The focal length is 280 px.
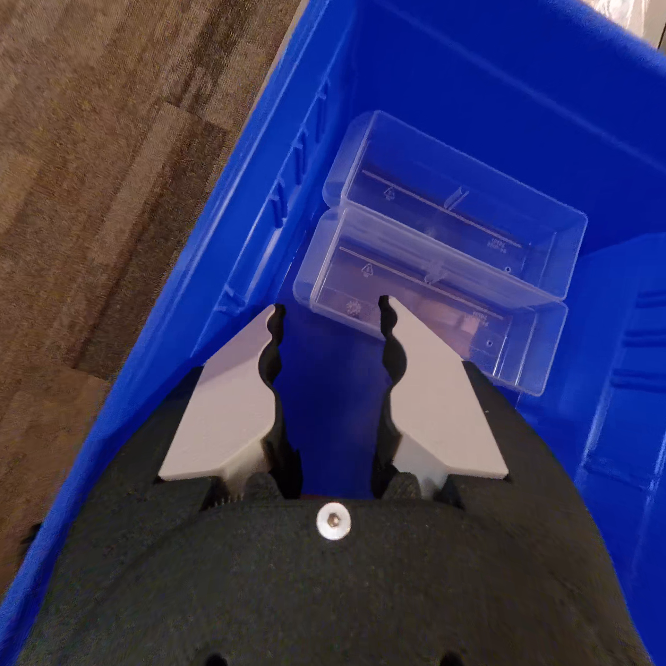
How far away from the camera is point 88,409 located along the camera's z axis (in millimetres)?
943

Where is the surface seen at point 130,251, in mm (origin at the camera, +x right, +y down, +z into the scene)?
(-714, -286, 984)

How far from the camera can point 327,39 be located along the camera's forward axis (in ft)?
0.327

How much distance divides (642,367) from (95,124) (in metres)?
1.508

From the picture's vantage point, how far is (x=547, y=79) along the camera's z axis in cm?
11.9

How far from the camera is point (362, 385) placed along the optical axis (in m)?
0.183

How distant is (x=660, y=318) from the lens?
14.2cm

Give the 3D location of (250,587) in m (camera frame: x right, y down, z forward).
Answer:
(-0.013, 0.039, 0.043)

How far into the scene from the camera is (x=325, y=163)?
158mm

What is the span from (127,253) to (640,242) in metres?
1.241

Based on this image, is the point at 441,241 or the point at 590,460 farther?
the point at 441,241

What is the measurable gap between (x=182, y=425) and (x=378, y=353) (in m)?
0.134

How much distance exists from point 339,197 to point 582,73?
10.9 cm

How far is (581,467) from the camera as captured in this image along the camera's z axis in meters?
0.147

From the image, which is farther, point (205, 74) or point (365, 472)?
point (205, 74)

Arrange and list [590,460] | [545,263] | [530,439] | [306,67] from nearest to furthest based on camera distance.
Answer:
[530,439], [306,67], [590,460], [545,263]

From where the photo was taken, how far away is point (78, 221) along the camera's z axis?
38.05 inches
